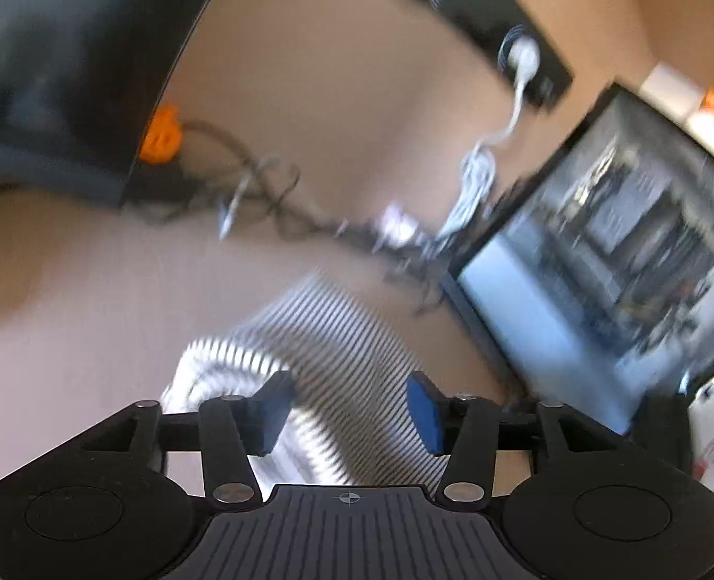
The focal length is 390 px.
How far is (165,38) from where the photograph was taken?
131mm

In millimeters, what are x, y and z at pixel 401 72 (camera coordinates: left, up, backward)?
(-49, 236, -377)

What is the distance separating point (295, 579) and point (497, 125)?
1.788ft

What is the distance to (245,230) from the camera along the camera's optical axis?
1.249ft

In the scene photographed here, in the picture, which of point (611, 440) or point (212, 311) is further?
point (212, 311)

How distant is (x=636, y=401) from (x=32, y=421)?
1.789 feet

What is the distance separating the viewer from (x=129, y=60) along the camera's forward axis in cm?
13.0

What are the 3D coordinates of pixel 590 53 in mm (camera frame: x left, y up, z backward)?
(-342, 340, -411)

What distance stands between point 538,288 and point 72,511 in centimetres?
51.2

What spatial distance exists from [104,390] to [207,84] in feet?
0.913

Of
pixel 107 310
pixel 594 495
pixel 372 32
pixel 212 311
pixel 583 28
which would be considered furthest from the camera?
pixel 583 28

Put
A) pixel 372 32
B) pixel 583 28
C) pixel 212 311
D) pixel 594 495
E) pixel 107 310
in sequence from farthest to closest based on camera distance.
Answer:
pixel 583 28
pixel 372 32
pixel 212 311
pixel 107 310
pixel 594 495

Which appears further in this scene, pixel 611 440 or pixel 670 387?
pixel 670 387

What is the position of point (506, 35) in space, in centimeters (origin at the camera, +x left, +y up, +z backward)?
(-17.0, 28.5, -34.7)

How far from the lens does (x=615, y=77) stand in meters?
0.459

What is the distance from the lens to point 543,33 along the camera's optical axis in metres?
0.360

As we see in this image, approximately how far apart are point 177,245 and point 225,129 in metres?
0.130

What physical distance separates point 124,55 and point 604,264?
51.3cm

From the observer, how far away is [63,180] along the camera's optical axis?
0.149 meters

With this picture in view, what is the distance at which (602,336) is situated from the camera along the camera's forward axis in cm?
43.1

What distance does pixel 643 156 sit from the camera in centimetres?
36.1

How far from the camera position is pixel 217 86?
1.031 ft

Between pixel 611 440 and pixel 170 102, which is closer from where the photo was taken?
pixel 611 440
